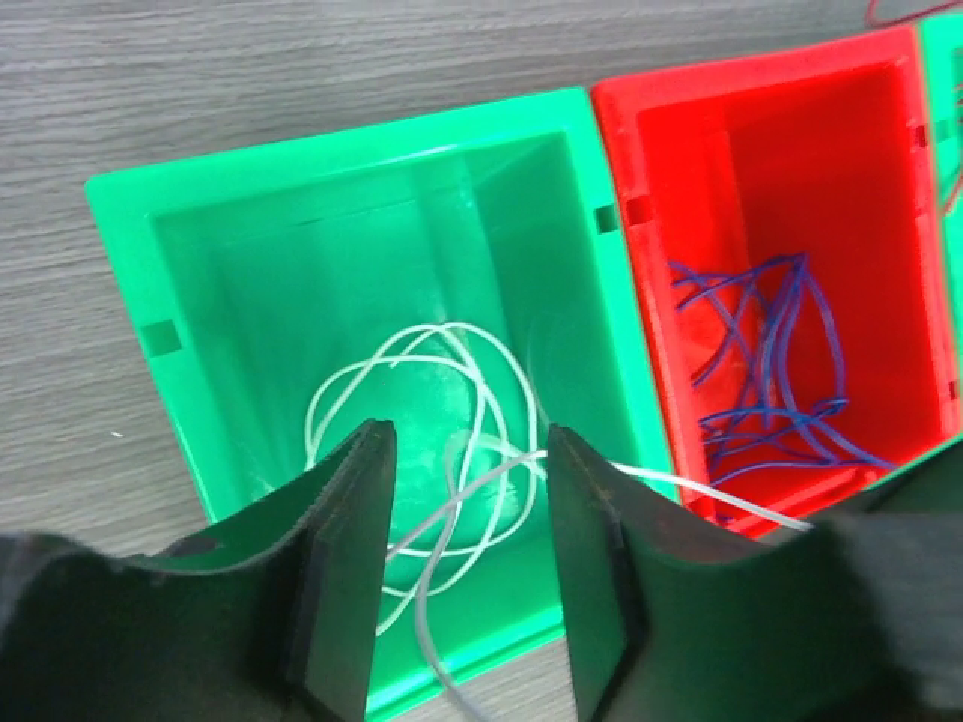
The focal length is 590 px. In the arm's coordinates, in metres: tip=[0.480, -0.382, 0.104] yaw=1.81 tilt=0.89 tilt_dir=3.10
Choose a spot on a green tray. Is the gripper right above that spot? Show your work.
Green tray: at (268, 262)
Where the gripper would land: (404, 405)
Error right in the image: about -0.047 m
Error up in the image: about 0.051 m
Image right, in the arm's axes = (cos(yaw), sin(yaw)) = (cos(1.81), sin(1.81)) = (-0.237, 0.972)
Image up, in the arm's axes = (-sin(yaw), cos(yaw)) = (-0.972, -0.237)
Move = error right * image right + error up * image up = -0.047 * (-0.237, 0.972) + 0.051 * (-0.972, -0.237) = (-0.038, -0.058) m
Goal = tip + move = (0.480, -0.382) + (-0.038, -0.058) = (0.442, -0.440) m
Distance to move = sqrt((-0.038)^2 + (-0.058)^2) = 0.069 m
Lined up (within 0.02 m)? 0.069 >= 0.02, so no
